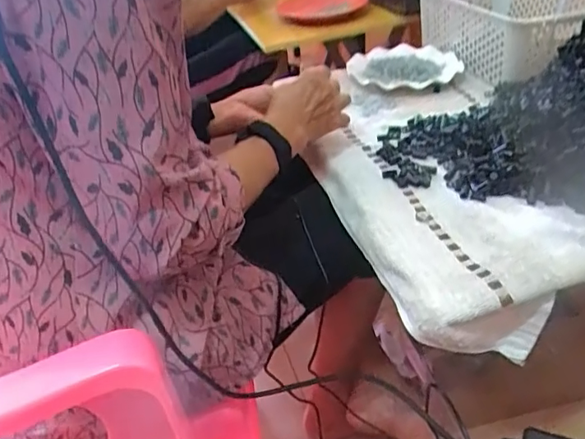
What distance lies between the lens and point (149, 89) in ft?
1.388

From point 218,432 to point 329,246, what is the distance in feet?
0.844

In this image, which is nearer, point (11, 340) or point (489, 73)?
point (11, 340)

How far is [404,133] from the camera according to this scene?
732 mm

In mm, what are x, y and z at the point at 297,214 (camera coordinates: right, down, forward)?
(6, -6, 652)

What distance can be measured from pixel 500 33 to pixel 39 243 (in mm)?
715

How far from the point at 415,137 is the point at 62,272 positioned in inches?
18.07

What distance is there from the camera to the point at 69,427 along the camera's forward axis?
1.814 ft

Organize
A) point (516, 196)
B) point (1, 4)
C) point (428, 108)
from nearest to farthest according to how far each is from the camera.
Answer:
point (1, 4) → point (516, 196) → point (428, 108)

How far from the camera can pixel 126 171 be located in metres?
0.426

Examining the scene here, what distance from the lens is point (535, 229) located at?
535 millimetres

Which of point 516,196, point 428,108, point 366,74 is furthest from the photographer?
point 366,74

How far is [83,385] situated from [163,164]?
193 millimetres

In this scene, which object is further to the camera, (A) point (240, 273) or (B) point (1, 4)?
(A) point (240, 273)

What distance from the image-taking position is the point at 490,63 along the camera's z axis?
2.772 ft

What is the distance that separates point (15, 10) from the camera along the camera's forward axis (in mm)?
392

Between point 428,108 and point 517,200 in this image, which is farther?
point 428,108

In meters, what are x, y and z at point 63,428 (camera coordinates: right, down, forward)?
(-0.232, 0.212, 0.553)

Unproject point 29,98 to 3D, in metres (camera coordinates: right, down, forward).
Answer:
(-0.199, -0.091, 0.410)

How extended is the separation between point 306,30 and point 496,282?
705 millimetres

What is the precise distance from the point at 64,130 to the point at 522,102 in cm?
55.3

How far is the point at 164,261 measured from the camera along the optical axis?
1.546ft

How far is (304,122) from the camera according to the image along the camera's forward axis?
25.42 inches
